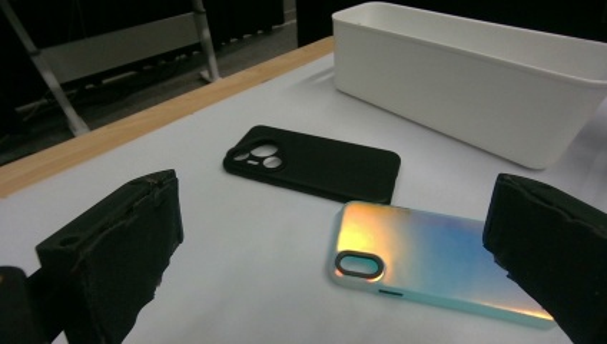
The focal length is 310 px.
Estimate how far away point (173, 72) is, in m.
2.003
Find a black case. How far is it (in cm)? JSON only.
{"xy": [315, 164], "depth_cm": 29.7}
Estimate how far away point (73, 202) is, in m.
0.280
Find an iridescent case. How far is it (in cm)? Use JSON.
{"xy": [437, 261], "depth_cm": 21.6}
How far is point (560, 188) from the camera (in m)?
0.279
